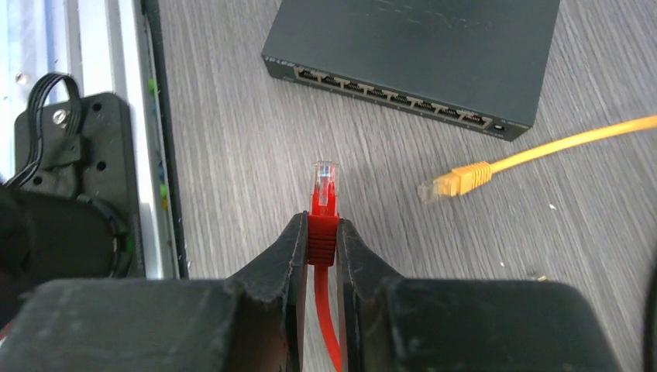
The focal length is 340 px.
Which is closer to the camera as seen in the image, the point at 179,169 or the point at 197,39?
the point at 179,169

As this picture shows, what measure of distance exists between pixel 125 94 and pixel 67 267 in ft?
0.41

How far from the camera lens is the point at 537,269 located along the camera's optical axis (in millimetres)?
187

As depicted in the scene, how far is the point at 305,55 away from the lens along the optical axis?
195mm

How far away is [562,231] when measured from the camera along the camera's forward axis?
19.0cm

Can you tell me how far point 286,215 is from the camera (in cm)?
20.2

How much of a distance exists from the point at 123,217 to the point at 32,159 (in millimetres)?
64

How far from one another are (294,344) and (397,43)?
6.90 inches

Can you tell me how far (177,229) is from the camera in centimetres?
21.0

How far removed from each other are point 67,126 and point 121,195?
0.187 ft

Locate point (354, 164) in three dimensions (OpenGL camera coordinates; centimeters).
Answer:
(1.5, 1.4, -20.6)

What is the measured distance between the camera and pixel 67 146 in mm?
203

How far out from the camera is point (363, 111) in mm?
213

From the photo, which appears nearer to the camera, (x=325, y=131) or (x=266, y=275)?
(x=266, y=275)

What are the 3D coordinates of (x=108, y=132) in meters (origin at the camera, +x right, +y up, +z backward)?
(-0.140, 0.034, -0.209)

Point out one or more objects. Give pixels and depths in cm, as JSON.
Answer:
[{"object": "counter", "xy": [232, 156], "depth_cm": 21.1}, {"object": "switch", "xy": [434, 53], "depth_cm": 19.2}, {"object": "plug", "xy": [324, 184], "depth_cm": 13.2}]

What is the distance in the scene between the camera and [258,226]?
0.20 m

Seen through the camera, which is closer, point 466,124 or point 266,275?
point 266,275
